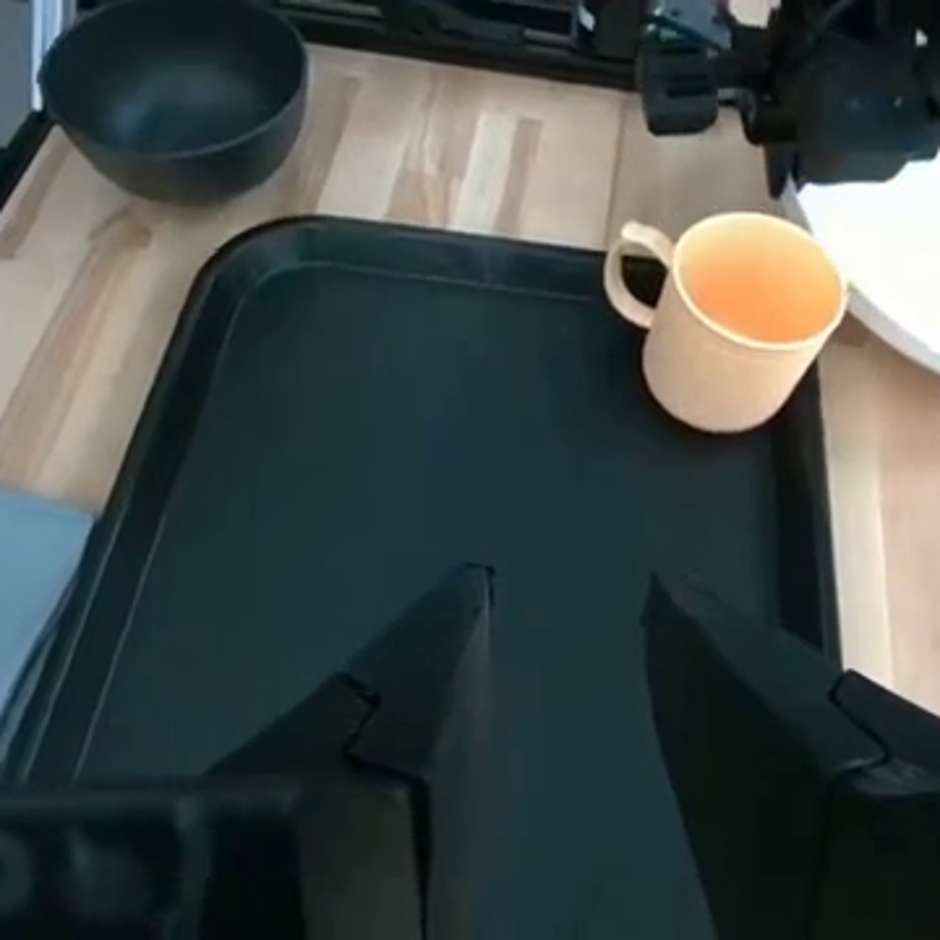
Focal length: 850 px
### Would moving the cup left or right bring it to the horizontal centre of the image?
left

### Which way does the tray at [400, 426] have to go in the picture to reach the cup? Up or down?
up

### Taking the tray at [400, 426] as the reference point, is the cup to the right or to the left in the picture?
right

### is the cup too wide for a gripper opening of 5 centimetres? True or false?
True

